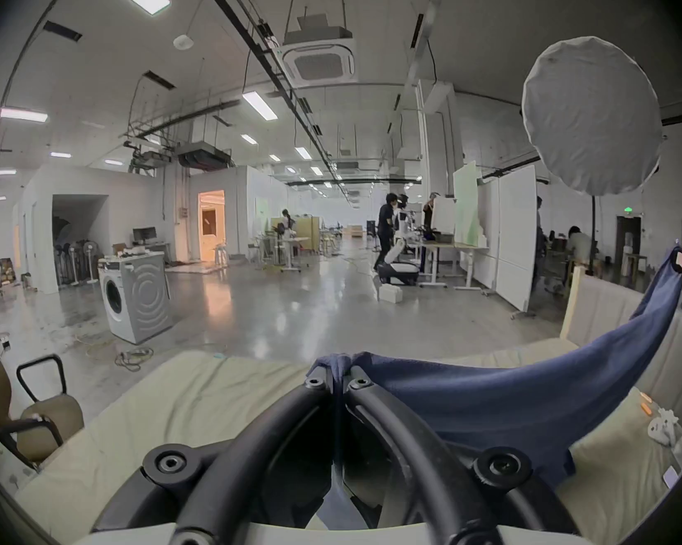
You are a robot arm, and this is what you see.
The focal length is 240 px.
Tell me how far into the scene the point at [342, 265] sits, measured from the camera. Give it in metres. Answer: 5.85 m
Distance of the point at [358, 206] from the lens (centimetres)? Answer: 733 cm
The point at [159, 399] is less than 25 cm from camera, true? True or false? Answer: false
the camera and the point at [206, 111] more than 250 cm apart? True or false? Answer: true
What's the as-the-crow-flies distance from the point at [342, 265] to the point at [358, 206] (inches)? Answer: 98 in
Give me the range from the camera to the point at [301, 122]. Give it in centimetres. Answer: 482 cm
